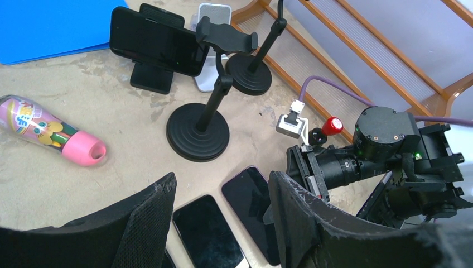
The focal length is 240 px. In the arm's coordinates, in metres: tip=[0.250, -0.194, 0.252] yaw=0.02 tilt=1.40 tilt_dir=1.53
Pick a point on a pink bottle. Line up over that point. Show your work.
Pink bottle: at (27, 120)
Spot straight below the gripper: (171, 237)
Gap right in the picture ~ -0.202 m
Gap up in the picture ~ 0.115 m
Picture right, in the arm's axes = (cos(yaw), sin(yaw)) = (cos(0.02), sin(0.02)) = (1.000, 0.020)
Picture up, in the arm's axes = (-sin(yaw), cos(yaw)) = (-0.020, 1.000)
Move = gap right * picture right + gap up * picture up = -0.202 * (1.000, 0.020) + 0.115 * (-0.020, 1.000) = (-0.204, 0.111) m
Goal = tip + move = (0.250, -0.194) + (-0.204, 0.111) = (0.046, -0.083) m
Length of the move = sqrt((-0.204)**2 + 0.111**2) = 0.232 m
Lined up before moving (within 0.02 m)? 0.232 >= 0.02, so no
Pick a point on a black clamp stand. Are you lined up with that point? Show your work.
Black clamp stand: at (197, 131)
Spot straight below the gripper: (171, 237)
Gap right in the picture ~ 0.015 m
Gap up in the picture ~ 0.169 m
Picture right, in the arm's axes = (cos(yaw), sin(yaw)) = (cos(0.02), sin(0.02)) = (1.000, 0.020)
Picture up, in the arm's axes = (-sin(yaw), cos(yaw)) = (-0.020, 1.000)
Move = gap right * picture right + gap up * picture up = 0.015 * (1.000, 0.020) + 0.169 * (-0.020, 1.000) = (0.012, 0.169) m
Goal = tip + move = (0.250, -0.194) + (0.012, 0.169) = (0.262, -0.025) m
Length of the move = sqrt(0.012**2 + 0.169**2) = 0.169 m
Lined up (within 0.02 m)? 0.169 >= 0.02, so no
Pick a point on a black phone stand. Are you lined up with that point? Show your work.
Black phone stand: at (151, 78)
Spot straight below the gripper: (171, 237)
Gap right in the picture ~ -0.078 m
Gap up in the picture ~ 0.262 m
Picture right, in the arm's axes = (cos(yaw), sin(yaw)) = (cos(0.02), sin(0.02)) = (1.000, 0.020)
Picture up, in the arm's axes = (-sin(yaw), cos(yaw)) = (-0.020, 1.000)
Move = gap right * picture right + gap up * picture up = -0.078 * (1.000, 0.020) + 0.262 * (-0.020, 1.000) = (-0.083, 0.260) m
Goal = tip + move = (0.250, -0.194) + (-0.083, 0.260) = (0.167, 0.066) m
Length of the move = sqrt((-0.083)**2 + 0.260**2) = 0.273 m
Lined up (within 0.02 m)? 0.273 >= 0.02, so no
